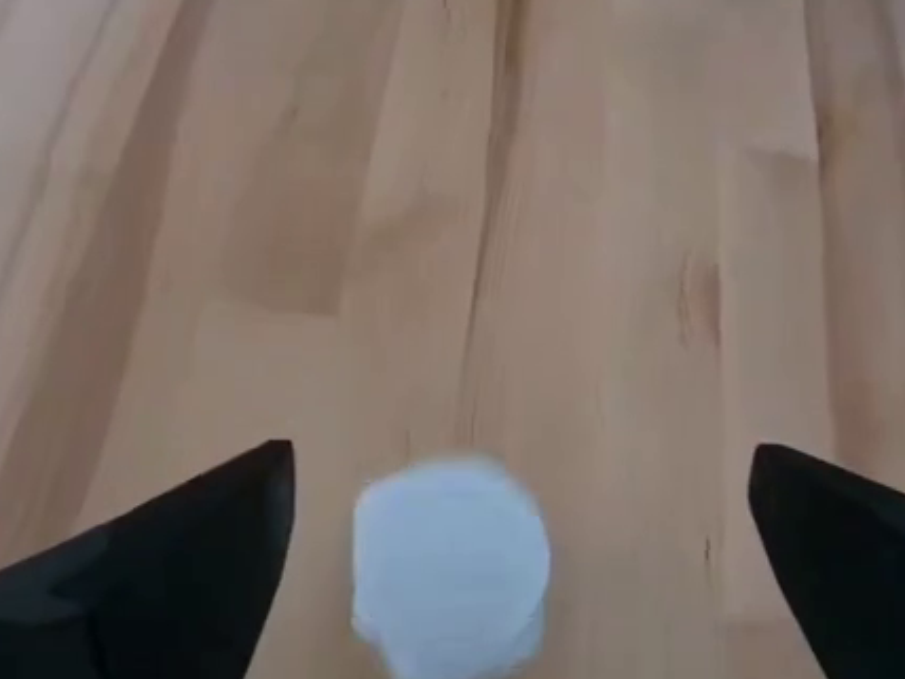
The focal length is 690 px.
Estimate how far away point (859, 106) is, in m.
0.303
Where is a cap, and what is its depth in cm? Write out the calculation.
Pixel: (453, 606)
Edge pixels: (354, 577), (548, 577)
Apparent size = 548 - 354 = 194 px
Real size ~ 3.8 cm
Depth = focal length * real size / apparent size = 690 * 3.8 / 194 = 13.5 cm
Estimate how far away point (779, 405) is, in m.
0.245
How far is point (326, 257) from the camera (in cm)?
24.9
